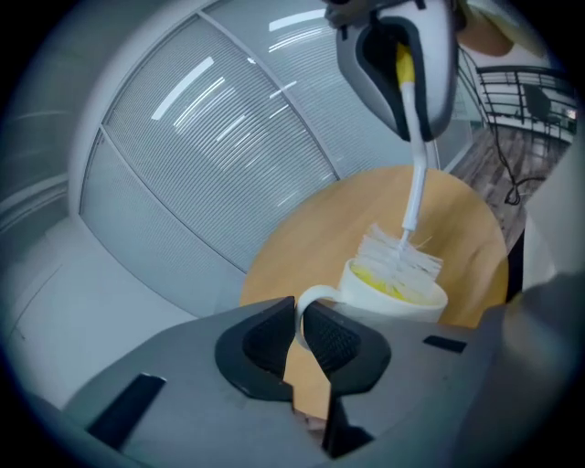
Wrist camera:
(1) Okay, the spot at (x=381, y=141) versus the spot at (x=224, y=135): which one's closer to the camera?
Solution: the spot at (x=224, y=135)
(2) The spot at (x=200, y=303): less than 60 centimeters from camera?
Solution: no
(3) Between the spot at (x=217, y=250) and the spot at (x=259, y=255), how far is it?
Solution: 45.7 centimeters
(4) The spot at (x=239, y=215) is less than 130 centimeters from camera, true?
Solution: yes
(5) i need the depth for the spot at (x=217, y=250)
Solution: 98.2 centimeters
(6) Give me the range from the camera to the spot at (x=259, y=255).
Solution: 76.2 centimeters
